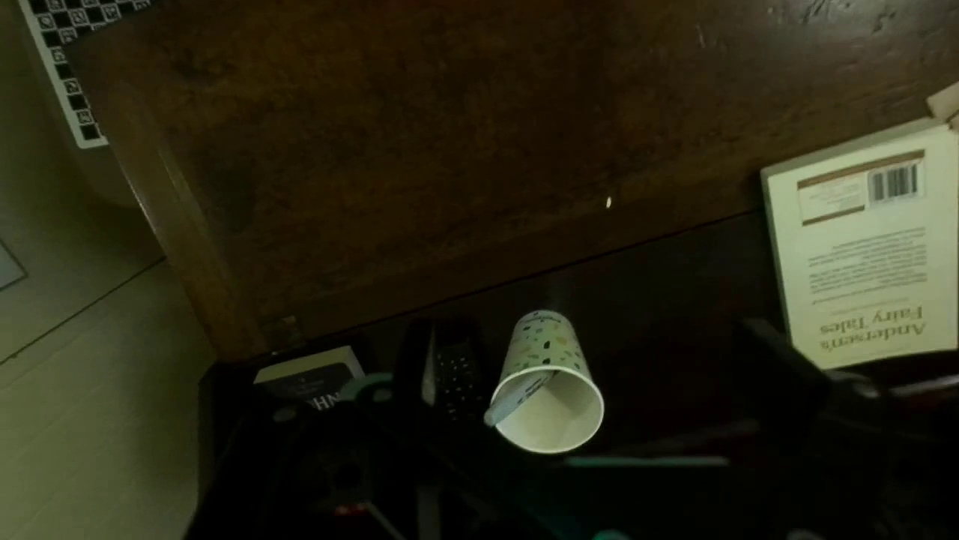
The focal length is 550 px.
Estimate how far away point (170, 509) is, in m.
1.11
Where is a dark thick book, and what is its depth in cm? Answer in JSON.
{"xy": [308, 379], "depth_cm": 54.5}
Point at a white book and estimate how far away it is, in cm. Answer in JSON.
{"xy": [864, 196], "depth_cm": 42.9}
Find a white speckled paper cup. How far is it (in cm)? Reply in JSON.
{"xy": [554, 422], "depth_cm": 47.3}
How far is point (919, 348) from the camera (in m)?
0.48
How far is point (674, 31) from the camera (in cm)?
41.3
